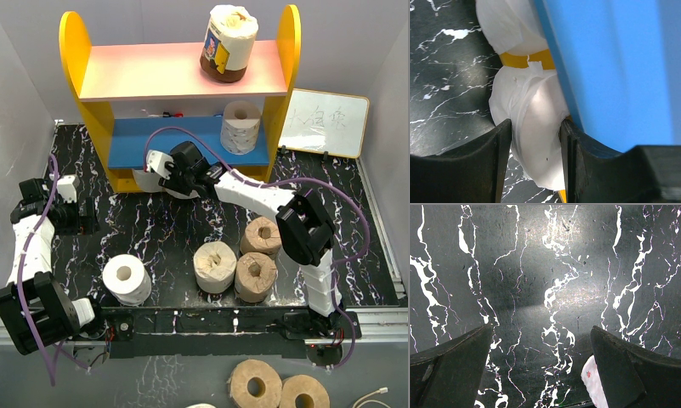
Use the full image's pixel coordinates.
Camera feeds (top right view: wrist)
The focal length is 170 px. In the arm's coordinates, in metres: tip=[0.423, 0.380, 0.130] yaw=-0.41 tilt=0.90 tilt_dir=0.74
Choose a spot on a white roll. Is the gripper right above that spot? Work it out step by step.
White roll: at (532, 106)
Going straight down, the gripper lands at: (536, 121)
Offset right in the image ≈ -0.013 m
Offset up in the image ≈ 0.016 m
Image right, in the arm's axes = (cos(yaw), sin(yaw)) = (cos(-0.41), sin(-0.41)) = (0.917, -0.399)
Image up, in the arm's axes = (-sin(yaw), cos(yaw)) = (0.399, 0.917)
Move = offset right * image right + offset up * image up = -0.013 * (0.917, -0.399) + 0.016 * (0.399, 0.917) = (-0.006, 0.020) m
Target = tip + move = (0.423, 0.380) + (-0.006, 0.020) = (0.417, 0.400) m
Length of the move = sqrt((-0.006)^2 + 0.020^2) = 0.021 m
Lined up (within 0.02 m)? 0.021 >= 0.02, so no
